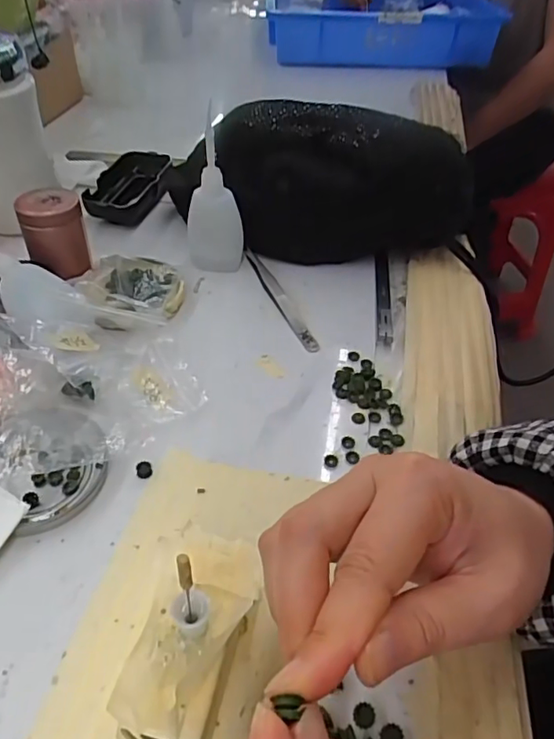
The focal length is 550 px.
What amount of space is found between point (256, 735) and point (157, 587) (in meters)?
0.103

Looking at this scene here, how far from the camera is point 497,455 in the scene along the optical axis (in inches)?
10.53

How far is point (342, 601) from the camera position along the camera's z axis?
0.533ft

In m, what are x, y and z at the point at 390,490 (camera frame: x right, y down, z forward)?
(0.038, 0.041, 0.188)

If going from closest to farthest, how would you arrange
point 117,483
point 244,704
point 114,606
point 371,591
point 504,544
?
point 371,591, point 504,544, point 244,704, point 114,606, point 117,483

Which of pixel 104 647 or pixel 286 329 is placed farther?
pixel 286 329

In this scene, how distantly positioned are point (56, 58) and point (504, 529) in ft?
2.436

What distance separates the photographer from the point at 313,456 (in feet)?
1.059

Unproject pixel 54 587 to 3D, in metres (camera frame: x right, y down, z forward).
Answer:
(-0.105, 0.103, 0.262)

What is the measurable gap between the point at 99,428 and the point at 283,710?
213 millimetres

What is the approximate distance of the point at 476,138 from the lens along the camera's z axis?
1.059m

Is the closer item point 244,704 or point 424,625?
point 424,625

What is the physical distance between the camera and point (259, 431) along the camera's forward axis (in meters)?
0.333

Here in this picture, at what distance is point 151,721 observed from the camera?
19.0 centimetres

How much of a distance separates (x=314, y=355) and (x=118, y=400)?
13.5cm

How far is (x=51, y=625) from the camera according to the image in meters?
0.250

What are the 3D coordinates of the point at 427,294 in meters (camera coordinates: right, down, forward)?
(0.118, -0.059, 0.435)

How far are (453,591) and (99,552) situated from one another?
6.93 inches

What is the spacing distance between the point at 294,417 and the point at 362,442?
4.5 cm

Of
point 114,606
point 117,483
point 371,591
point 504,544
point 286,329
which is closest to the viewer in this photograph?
point 371,591

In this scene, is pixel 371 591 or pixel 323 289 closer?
pixel 371 591

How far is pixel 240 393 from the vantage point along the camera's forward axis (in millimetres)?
350

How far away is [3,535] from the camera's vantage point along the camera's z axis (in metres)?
0.269
